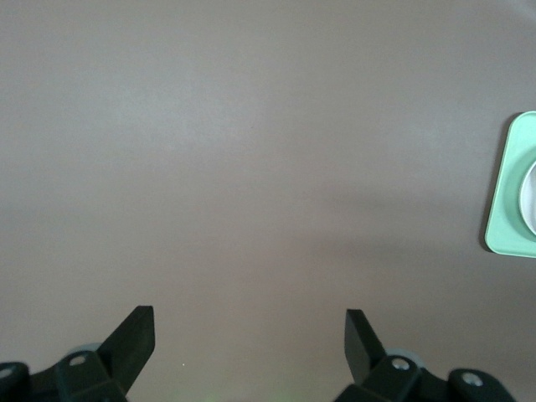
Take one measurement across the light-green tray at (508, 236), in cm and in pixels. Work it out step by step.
Actual size ~ 24.5 cm
Edge pixels: (510, 126), (510, 255)
Size in the image = 255 - 126 = 129 px
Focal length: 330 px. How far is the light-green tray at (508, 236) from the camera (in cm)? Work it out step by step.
Depth = focal length * actual size / size in the image = 330 * 24.5 / 129 = 62.7 cm
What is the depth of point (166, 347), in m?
0.683
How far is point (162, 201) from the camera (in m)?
0.632
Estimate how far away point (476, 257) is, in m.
0.631
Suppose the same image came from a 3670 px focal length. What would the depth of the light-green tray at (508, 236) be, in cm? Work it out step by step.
Depth = focal length * actual size / size in the image = 3670 * 24.5 / 129 = 697.0 cm
